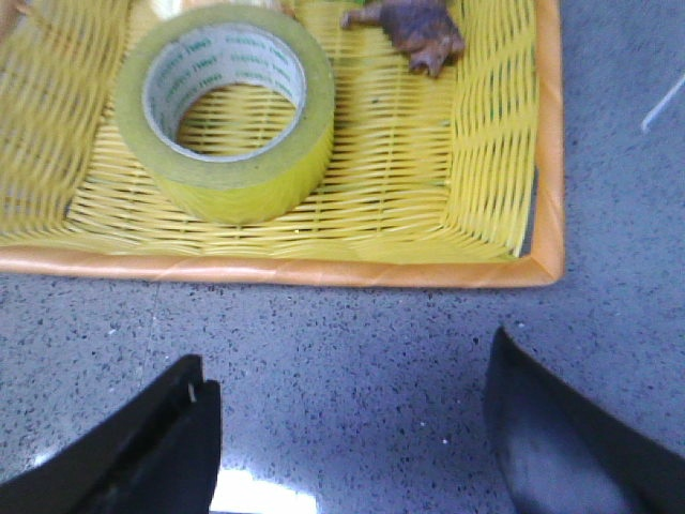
From the lens, the spot at (116, 437) is about 80 millimeters away.
From the lens, the spot at (493, 106) is about 291 millimeters away.
From the lens, the spot at (192, 288) is about 295 millimeters away.
From the lens, the spot at (328, 122) is about 266 millimeters away.
From the lens, the spot at (249, 216) is about 282 millimeters away.
